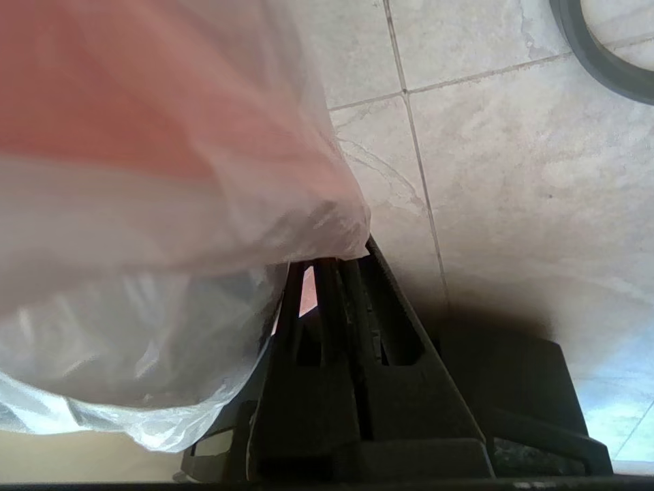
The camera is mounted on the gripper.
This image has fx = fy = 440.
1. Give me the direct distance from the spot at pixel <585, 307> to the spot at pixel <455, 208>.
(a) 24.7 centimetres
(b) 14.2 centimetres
a
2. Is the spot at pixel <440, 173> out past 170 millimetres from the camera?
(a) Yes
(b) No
a
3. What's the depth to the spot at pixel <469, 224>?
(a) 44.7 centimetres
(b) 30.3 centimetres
a
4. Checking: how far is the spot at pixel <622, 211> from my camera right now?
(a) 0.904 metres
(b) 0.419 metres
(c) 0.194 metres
b
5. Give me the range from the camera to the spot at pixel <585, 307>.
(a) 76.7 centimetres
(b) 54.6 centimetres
b
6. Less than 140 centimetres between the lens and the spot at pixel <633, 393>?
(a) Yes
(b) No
a
